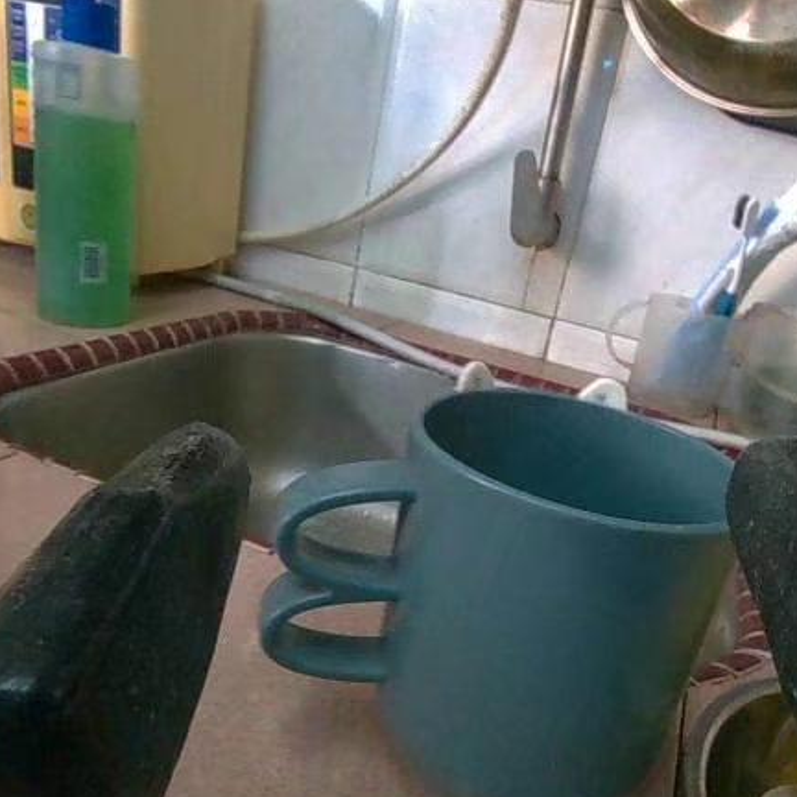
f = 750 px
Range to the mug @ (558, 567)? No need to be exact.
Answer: 15 cm
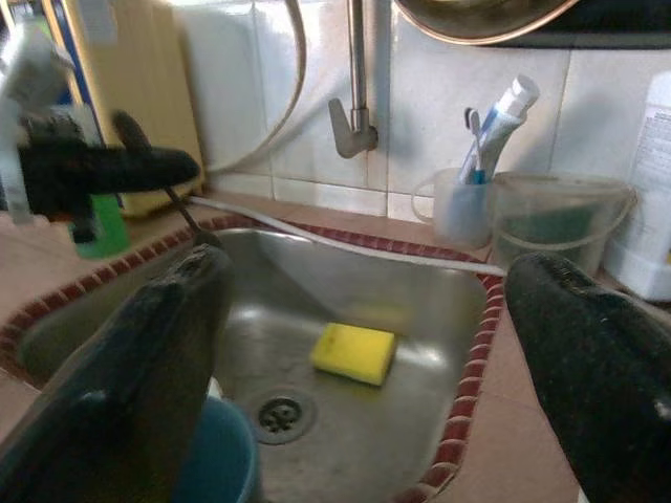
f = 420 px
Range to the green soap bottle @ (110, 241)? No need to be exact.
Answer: 51 cm
